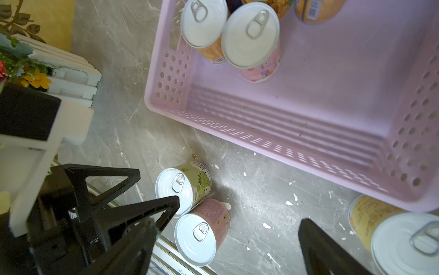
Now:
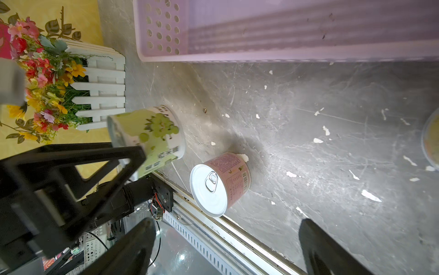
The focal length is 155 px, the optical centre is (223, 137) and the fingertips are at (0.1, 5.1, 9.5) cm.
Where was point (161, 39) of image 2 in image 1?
[168, 90]
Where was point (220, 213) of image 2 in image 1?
[205, 262]
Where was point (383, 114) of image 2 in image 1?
[329, 194]
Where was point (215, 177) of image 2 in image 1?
[205, 228]
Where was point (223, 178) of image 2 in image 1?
[213, 229]
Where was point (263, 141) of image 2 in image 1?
[246, 195]
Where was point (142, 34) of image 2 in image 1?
[154, 85]
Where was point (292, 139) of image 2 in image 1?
[270, 198]
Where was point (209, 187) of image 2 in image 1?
[196, 236]
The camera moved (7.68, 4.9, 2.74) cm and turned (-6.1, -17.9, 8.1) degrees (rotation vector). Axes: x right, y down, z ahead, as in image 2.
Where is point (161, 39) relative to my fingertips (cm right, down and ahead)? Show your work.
In image 1: (168, 90)
Lens distortion: small
Corrected for the turn = (168, 90) rotated by (6.1, 17.9, -8.1) degrees = (211, 80)
Shift in x = 211 − 161 = 50 px
Pixels from centre = 211 − 223 = -12 px
Depth = (focal length × move right − pixels from centre × move ahead) ÷ shift = (155 × 7.68 − (-12) × 2.74) ÷ 50 = (1190.4 − (-32.88)) ÷ 50 = 1223.28 ÷ 50 = 24.5 cm
Right of the camera ≈ -9.8 cm
Down from the camera ≈ -14.6 cm
From the fingertips = (right, down, depth) − fingertips = (-9.8, -14.6, 24.5) − (0.1, 5.1, 9.5) = (-9.9, -19.7, 15.0) cm
Between the fingers? no
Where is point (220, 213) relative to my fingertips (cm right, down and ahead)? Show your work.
In image 1: (205, 262)
Lens distortion: small
Corrected for the turn = (205, 262) rotated by (6.1, 17.9, -8.1) degrees = (269, 238)
Shift in x = 269 − 220 = 49 px
Pixels from centre = 269 − 223 = 46 px
Depth = (focal length × move right − pixels from centre × move ahead) ÷ shift = (155 × 7.68 − 46 × 2.74) ÷ 49 = (1190.4 − 126.04) ÷ 49 = 1064.36 ÷ 49 = 21.7 cm
Right of the camera ≈ -0.4 cm
Down from the camera ≈ 9.9 cm
From the fingertips = (right, down, depth) − fingertips = (-0.4, 9.9, 21.7) − (0.1, 5.1, 9.5) = (-0.5, 4.8, 12.2) cm
Between the fingers? no
